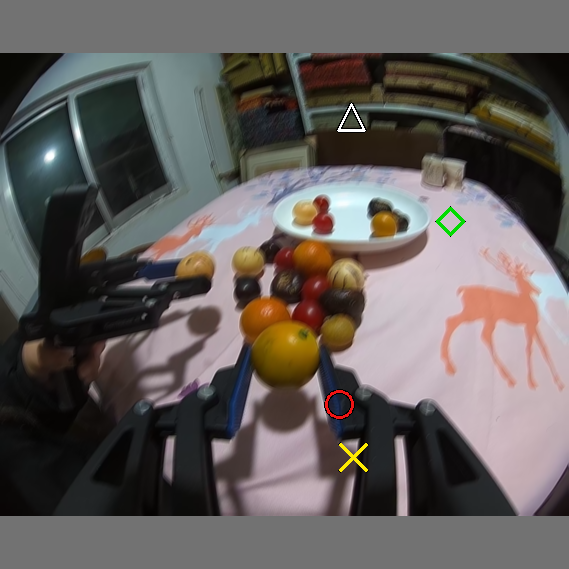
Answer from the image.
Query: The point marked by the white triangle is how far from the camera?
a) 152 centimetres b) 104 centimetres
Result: b)
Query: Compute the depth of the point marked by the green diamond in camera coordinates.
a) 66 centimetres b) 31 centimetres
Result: b)
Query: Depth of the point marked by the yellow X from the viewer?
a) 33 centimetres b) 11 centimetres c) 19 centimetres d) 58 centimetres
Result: b)
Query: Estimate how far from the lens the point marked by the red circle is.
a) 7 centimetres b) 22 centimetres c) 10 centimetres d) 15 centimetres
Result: a)
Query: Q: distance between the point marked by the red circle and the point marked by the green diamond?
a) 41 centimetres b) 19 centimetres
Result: a)
